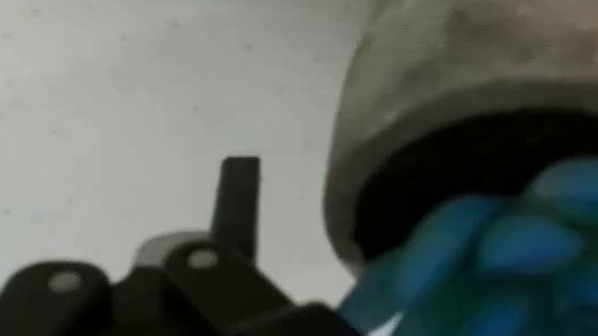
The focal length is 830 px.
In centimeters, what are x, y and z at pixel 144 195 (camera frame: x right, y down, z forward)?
(-3.7, 0.6, 19.8)

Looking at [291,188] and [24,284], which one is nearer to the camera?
[24,284]

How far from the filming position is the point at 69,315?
0.346 feet

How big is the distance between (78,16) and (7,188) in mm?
53

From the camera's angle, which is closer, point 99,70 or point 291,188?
point 99,70

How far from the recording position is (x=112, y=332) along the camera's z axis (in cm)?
11.2

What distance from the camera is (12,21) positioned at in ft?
0.54

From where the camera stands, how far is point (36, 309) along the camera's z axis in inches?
4.16

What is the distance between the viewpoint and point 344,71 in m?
0.17

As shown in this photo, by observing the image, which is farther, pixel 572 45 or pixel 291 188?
pixel 291 188

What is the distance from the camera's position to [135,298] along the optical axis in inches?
4.67

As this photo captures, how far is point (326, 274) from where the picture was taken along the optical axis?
0.22 metres

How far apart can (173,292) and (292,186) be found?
8.4 cm

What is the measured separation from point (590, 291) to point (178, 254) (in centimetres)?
5.6

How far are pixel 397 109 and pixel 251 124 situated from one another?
0.07 meters

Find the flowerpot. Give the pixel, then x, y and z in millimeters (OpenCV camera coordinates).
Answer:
[513,24], at (32, -21, 121)

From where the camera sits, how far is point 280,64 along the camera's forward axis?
17.2cm

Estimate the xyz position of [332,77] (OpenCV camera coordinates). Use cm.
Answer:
(0.7, -1.9, 17.4)
